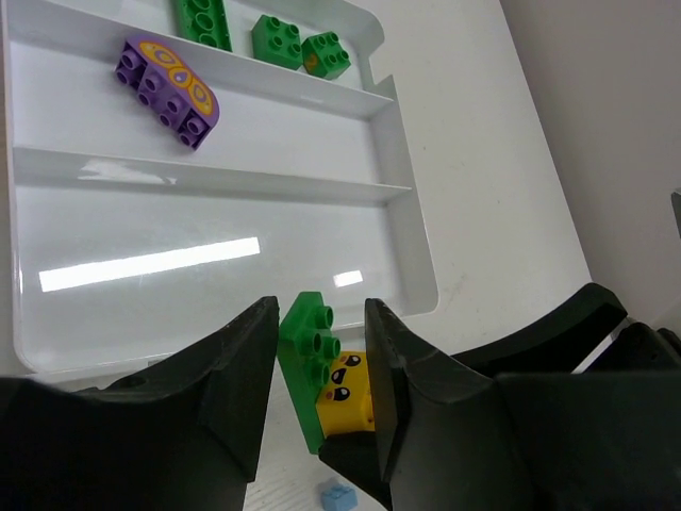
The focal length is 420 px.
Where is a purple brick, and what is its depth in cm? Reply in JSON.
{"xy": [166, 85], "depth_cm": 23.3}
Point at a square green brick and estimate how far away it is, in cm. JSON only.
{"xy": [325, 58], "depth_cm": 33.1}
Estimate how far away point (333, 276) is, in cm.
31.1
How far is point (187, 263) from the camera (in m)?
0.248
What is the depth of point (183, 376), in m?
0.079
